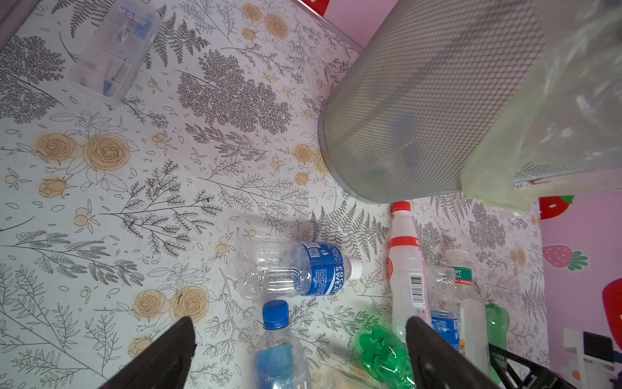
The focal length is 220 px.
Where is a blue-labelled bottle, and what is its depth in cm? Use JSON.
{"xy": [305, 278], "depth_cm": 24.9}
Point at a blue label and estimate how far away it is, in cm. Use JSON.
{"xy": [325, 254], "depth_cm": 26.7}
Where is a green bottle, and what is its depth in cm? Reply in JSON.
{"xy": [385, 361], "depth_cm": 28.7}
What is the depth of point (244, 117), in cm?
31.2
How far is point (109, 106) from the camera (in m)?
0.248
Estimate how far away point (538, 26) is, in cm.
11.4
